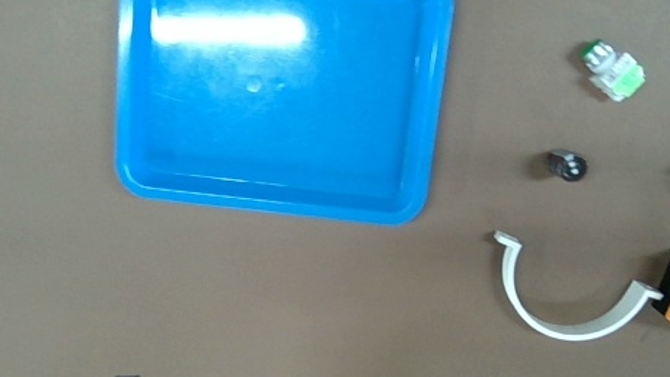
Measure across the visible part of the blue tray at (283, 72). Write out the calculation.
Physical size ≈ 33.2 cm
Edge pixels: (118, 63), (438, 99)
Size in pixels = √((438 - 118)² + (99 - 63)²) = 322 px
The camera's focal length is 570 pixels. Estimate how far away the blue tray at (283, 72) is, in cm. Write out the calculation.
Depth = focal length · physical size / size in pixels = 570 · 33.2 / 322 = 58.8 cm
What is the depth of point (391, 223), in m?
0.612
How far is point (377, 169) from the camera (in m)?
0.624
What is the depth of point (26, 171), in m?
0.629
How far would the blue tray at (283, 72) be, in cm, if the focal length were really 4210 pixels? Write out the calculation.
Depth = focal length · physical size / size in pixels = 4210 · 33.2 / 322 = 434.1 cm
